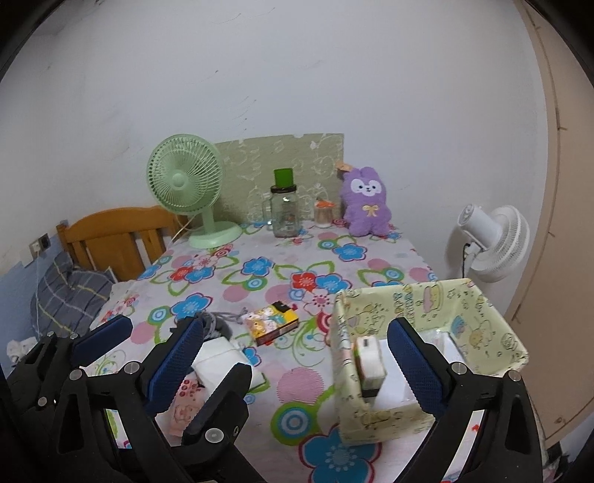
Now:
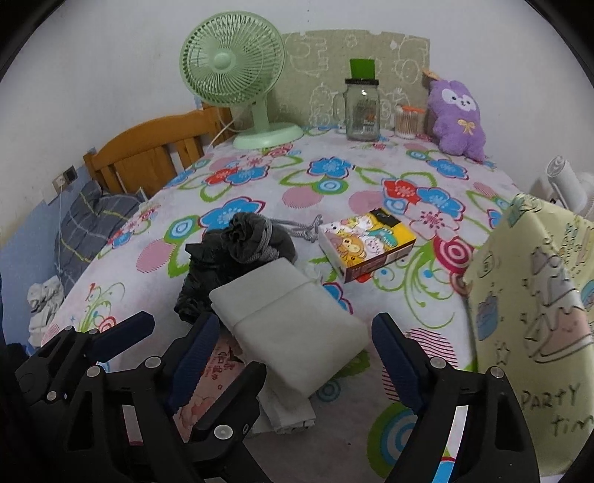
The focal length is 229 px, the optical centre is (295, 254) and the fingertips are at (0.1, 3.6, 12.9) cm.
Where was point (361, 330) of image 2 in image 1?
[265, 371]
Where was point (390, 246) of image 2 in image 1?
[280, 324]
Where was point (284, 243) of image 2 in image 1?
[223, 328]
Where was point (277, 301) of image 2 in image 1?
[218, 356]
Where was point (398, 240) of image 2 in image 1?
[286, 320]
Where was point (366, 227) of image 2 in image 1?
[268, 314]
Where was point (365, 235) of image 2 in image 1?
[267, 319]
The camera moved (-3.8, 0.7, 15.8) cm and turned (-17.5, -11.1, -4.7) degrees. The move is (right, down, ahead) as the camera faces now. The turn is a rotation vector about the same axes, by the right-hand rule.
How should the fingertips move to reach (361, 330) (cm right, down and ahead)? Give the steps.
Match in image 1: (265, 371)
Lens distortion: too large to triangulate
Depth ≈ 12.9 cm
Right of the camera ≈ 4.0 cm
Down from the camera ≈ 4.6 cm
From the fingertips = (right, down, depth) - fingertips = (4.0, 4.6, 12.9) - (0.1, 3.6, 12.9) = (3.9, 1.0, 0.0) cm
Between the fingers? maybe
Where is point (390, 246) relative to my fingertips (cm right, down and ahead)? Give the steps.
Match in image 1: (280, 324)
Lens distortion: too large to triangulate
Depth ≈ 17.4 cm
Right of the camera ≈ 7.7 cm
Down from the camera ≈ -0.7 cm
From the fingertips = (right, down, depth) - fingertips = (7.7, -0.7, 17.4) - (0.1, 3.6, 12.9) = (7.6, -4.3, 4.5) cm
Between the fingers? no
